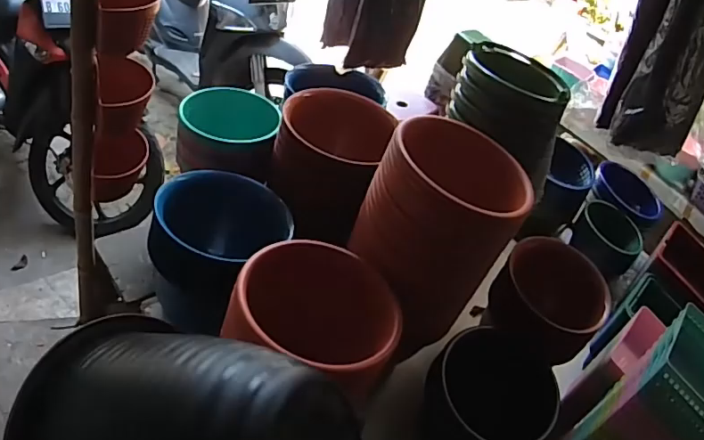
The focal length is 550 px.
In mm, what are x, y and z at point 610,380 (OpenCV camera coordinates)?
(608, 357, 1109)

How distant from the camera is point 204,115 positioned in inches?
50.82

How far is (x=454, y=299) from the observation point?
1.152 meters

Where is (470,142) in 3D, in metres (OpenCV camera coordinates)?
(0.248, -0.151, 1.110)

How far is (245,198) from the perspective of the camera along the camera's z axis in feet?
3.905

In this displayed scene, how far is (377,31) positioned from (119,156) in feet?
1.995

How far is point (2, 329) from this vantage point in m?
1.501

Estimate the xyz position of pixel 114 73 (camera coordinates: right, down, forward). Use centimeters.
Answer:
(-45.1, -28.5, 96.3)

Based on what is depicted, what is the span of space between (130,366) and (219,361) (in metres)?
0.072

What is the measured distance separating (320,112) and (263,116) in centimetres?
16.0

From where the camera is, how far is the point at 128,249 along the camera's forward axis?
1432 mm

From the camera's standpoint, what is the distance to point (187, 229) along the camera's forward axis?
47.30 inches

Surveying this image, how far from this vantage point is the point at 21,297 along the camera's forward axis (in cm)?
162.9

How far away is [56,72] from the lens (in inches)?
64.09

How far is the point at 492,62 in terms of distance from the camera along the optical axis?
127.7 cm
